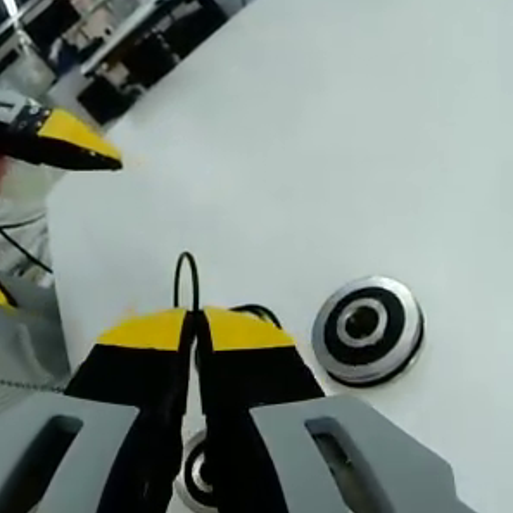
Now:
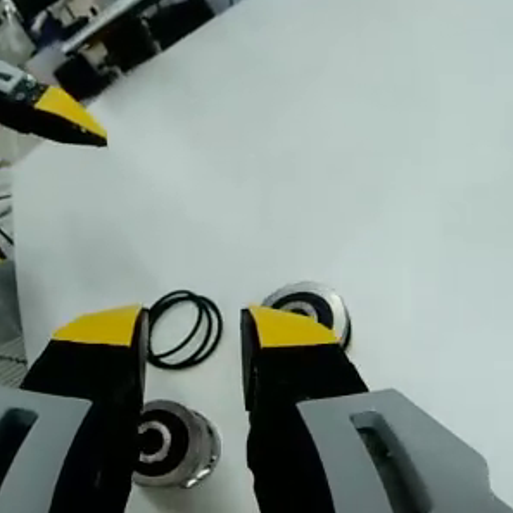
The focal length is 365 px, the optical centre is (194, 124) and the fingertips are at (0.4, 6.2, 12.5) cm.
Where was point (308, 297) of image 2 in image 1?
[376, 294]
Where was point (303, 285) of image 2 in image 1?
[369, 280]
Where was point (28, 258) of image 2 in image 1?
[69, 285]
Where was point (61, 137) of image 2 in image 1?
[72, 163]
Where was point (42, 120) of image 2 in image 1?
[50, 147]
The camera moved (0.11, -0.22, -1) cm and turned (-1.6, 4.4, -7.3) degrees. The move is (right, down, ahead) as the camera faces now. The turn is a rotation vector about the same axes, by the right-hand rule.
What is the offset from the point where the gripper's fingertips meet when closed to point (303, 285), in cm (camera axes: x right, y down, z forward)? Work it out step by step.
In image 1: (369, 280)
Lens distortion: large, but it has little effect on this depth
Without the rotation = (369, 280) rotated by (1.6, -4.4, 7.3) degrees = (315, 282)
Parallax in x = 315 - 303 = 12 px
Pixels from centre = 315 - 194 = 121 px
Depth = (focal length * move right - pixels from centre * move ahead) / parallax = (365 * 0.11 - 121 * (-1)) / 12 = (40.15 - (-121)) / 12 = 161.15 / 12 = 13.4 cm
Right of the camera: about 4.4 cm
Down from the camera: about 6.6 cm
Offset = (right, down, depth) - fingertips = (4.4, 6.6, 13.4) - (0.4, 6.2, 12.5) = (4.0, 0.4, 0.9) cm
If I closed now, would that point be between the fingertips? maybe
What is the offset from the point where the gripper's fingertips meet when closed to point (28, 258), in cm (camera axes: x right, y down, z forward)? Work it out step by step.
In image 1: (69, 285)
Lens distortion: too large to triangulate
Depth by eye: about 29.5 cm
Right of the camera: about -15.2 cm
Down from the camera: about 12.2 cm
Offset = (right, down, depth) - fingertips = (-15.2, 12.2, 29.5) - (0.4, 6.2, 12.5) = (-15.6, 6.0, 17.0) cm
If I closed now, would that point be between the fingertips? no
